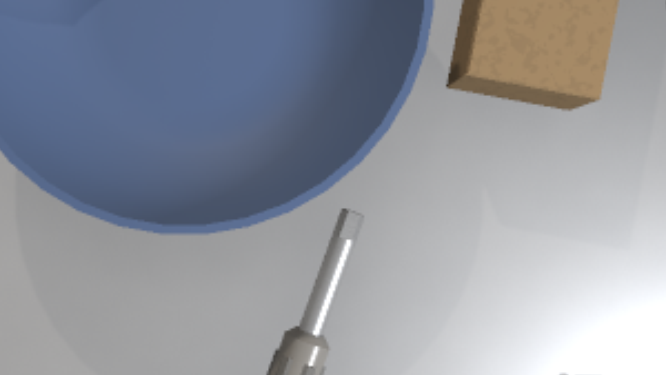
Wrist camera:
How much distance separates the camera from the point at (36, 373) in cm? Answer in JSON. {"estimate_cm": 28.0}
So how far away from us is the point at (622, 214) in this picture in cm? Answer in JSON. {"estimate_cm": 30.4}
Give me the depth of the bowl located at (187, 7). Measure in cm. Answer in JSON. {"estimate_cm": 28.7}
Can you tell if the point at (374, 140) is more than 20cm away from the camera? Answer in JSON. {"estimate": true}
In this picture, how far from the camera is the point at (214, 367) in cm? Answer in JSON. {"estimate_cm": 28.7}
